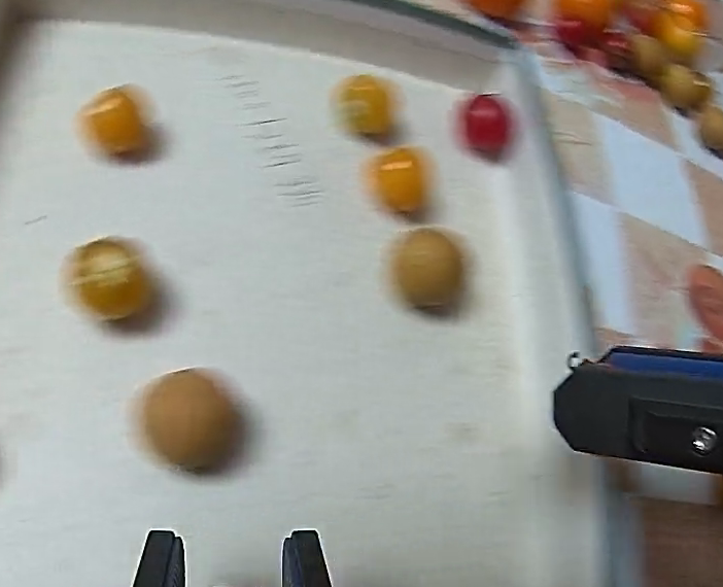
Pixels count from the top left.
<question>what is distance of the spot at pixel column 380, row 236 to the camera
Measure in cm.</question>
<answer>about 21.6 centimeters</answer>
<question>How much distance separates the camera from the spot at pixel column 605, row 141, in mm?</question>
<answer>about 301 millimeters</answer>
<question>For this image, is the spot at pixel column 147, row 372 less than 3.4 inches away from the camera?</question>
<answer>no</answer>
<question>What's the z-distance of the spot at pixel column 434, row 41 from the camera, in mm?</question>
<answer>about 252 millimeters</answer>
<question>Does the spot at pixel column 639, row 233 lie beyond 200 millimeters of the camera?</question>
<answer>yes</answer>
